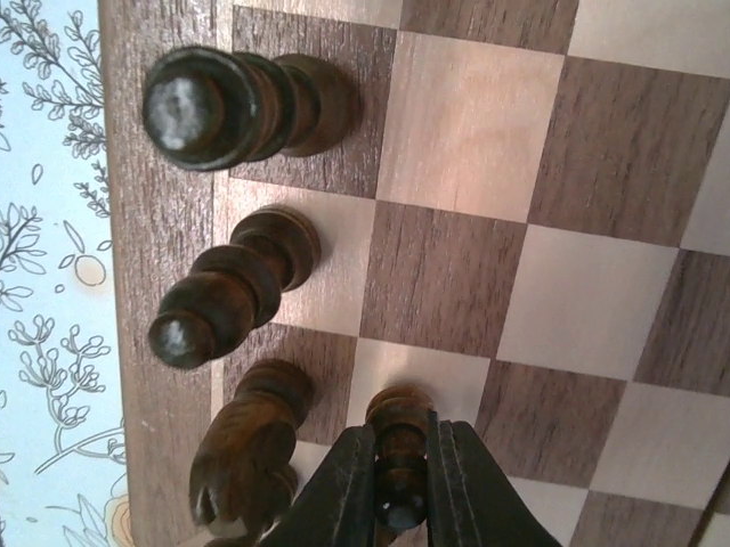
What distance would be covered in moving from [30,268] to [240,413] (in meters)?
0.090

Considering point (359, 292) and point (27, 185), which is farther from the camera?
point (27, 185)

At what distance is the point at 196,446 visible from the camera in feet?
0.410

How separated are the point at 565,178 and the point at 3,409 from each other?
0.179 metres

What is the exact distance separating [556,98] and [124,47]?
8.0cm

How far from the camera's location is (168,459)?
0.419 feet

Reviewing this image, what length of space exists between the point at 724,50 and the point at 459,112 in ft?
0.151

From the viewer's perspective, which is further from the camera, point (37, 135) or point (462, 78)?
point (37, 135)

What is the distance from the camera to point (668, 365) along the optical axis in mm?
99

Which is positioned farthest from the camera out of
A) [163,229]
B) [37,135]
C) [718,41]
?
[37,135]

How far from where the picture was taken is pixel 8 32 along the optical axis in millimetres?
121

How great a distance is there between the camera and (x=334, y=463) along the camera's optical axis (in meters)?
0.071

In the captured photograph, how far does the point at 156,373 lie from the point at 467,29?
0.329ft

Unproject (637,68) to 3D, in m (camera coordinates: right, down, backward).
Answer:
(0.047, -0.036, -0.082)

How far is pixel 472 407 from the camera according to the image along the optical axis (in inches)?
4.32

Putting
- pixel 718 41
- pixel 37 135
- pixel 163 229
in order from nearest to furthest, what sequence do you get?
pixel 718 41
pixel 163 229
pixel 37 135

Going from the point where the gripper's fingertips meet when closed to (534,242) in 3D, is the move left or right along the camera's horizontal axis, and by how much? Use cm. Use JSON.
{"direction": "right", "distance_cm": 2.5}

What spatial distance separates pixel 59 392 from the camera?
157mm

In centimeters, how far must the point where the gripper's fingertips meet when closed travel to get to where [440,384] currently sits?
1.9

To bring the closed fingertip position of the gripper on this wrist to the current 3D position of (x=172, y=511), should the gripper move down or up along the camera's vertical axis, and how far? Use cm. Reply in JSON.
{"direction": "down", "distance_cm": 2.9}

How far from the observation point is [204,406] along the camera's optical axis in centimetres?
12.1

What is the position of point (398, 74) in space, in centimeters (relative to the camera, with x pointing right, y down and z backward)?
(0.6, -3.6, -8.9)

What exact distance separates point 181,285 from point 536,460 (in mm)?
89

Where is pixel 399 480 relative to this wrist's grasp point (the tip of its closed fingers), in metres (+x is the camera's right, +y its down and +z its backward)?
(-0.004, -0.005, 0.026)

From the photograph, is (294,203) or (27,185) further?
(27,185)

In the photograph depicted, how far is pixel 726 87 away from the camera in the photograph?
0.265 feet

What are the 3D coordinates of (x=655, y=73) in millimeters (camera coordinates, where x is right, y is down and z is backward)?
(51, -35, -82)
